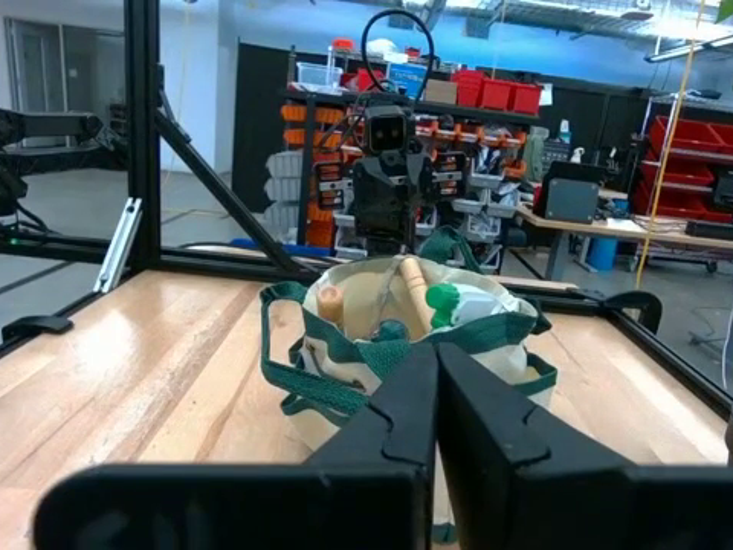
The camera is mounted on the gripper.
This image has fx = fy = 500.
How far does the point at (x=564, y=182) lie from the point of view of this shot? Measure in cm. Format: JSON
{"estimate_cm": 215.2}
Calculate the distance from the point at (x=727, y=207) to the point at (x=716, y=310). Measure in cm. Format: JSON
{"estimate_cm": 74.5}
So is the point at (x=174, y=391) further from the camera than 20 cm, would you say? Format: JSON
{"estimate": true}
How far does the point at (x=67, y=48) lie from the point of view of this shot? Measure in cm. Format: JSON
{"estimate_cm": 454.9}
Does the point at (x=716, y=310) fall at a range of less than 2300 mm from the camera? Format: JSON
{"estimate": false}
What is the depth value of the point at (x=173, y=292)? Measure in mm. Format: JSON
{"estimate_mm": 679}
